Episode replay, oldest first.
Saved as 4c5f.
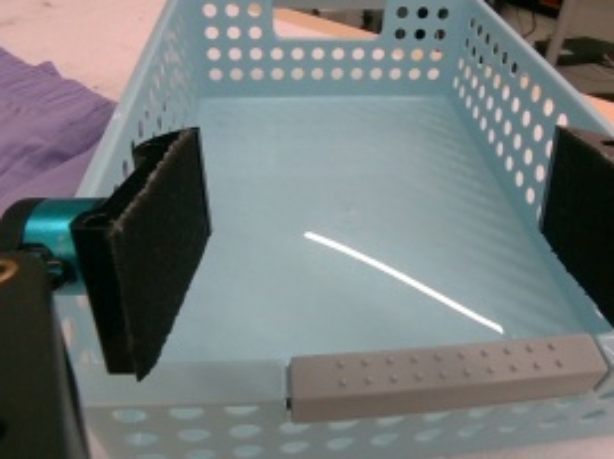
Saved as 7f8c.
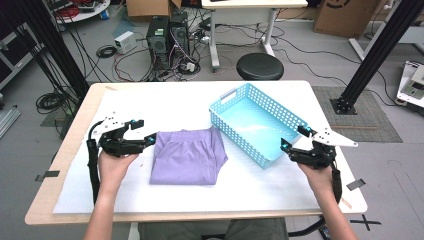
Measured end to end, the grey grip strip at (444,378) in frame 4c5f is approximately 0.088 m.
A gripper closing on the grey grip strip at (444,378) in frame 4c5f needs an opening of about 0.016 m.
